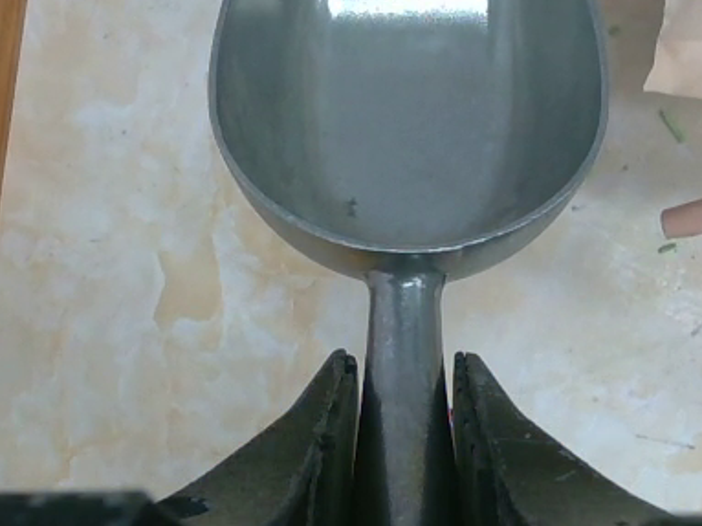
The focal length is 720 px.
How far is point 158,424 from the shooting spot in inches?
11.67

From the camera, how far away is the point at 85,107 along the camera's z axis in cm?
29.3

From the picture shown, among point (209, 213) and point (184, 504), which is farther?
point (209, 213)

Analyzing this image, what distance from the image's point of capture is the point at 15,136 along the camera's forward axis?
0.995 feet

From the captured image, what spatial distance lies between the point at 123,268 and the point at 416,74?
0.17 m

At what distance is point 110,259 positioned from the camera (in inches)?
11.65

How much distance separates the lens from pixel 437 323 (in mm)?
132

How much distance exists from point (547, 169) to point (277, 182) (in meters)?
0.06

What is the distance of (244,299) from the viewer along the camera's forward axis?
0.28m

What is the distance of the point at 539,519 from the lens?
0.07 m

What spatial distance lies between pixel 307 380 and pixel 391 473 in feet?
0.54

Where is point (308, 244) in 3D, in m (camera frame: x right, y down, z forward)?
(-0.008, -0.003, 0.135)

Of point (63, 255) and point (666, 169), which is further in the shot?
point (63, 255)

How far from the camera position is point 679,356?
0.24 m

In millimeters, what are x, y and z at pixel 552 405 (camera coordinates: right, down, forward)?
(72, 51, 251)

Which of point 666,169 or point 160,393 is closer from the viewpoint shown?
point 666,169

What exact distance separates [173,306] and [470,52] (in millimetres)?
167

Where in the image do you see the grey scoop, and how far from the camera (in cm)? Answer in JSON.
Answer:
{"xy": [405, 81], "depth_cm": 17.4}
